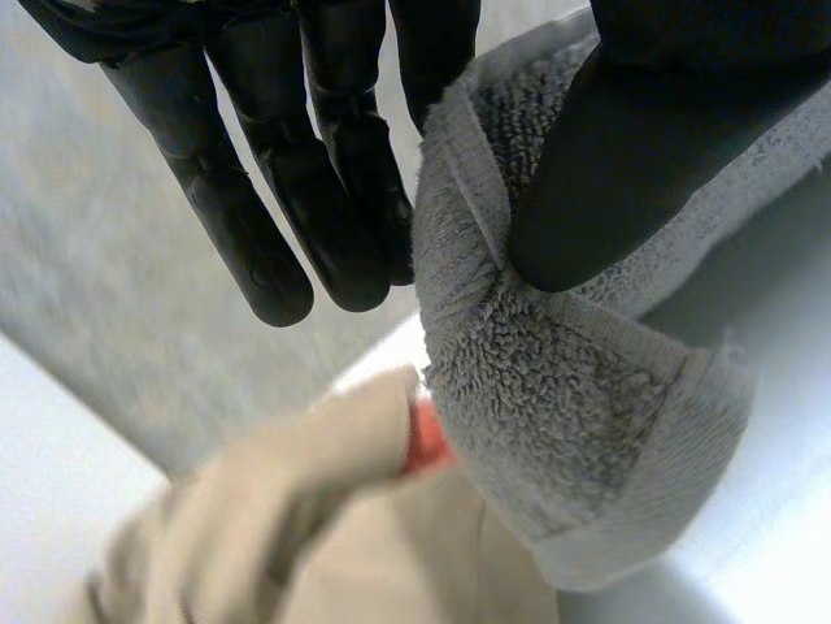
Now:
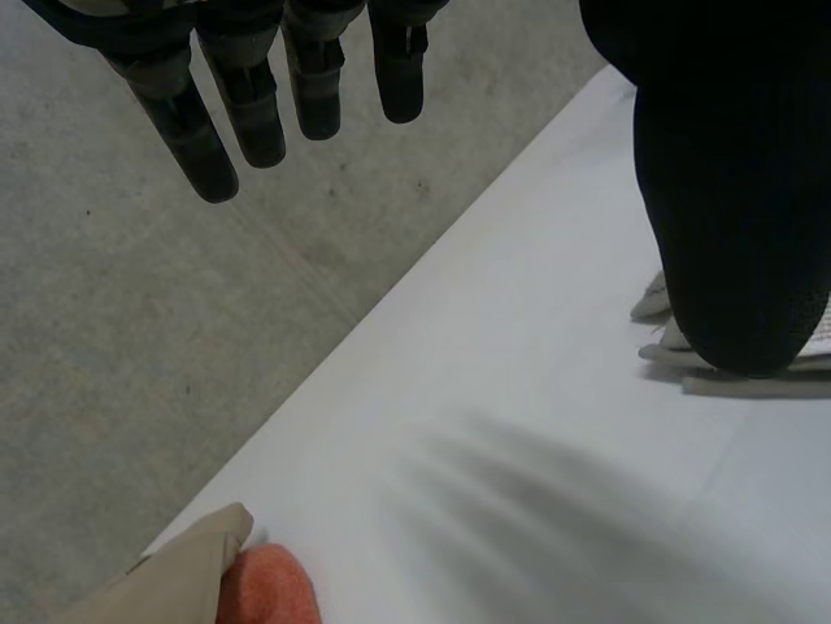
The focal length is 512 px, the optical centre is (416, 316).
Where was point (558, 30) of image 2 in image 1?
out of view
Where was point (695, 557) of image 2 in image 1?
out of view
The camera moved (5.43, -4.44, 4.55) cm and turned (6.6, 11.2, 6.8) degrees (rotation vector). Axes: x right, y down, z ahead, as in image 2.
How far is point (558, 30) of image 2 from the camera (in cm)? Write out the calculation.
In image 1: out of view, so can't triangulate
Estimated depth: about 85.4 cm
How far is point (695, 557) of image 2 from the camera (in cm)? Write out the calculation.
In image 1: out of view, so can't triangulate
Estimated depth: about 19.0 cm
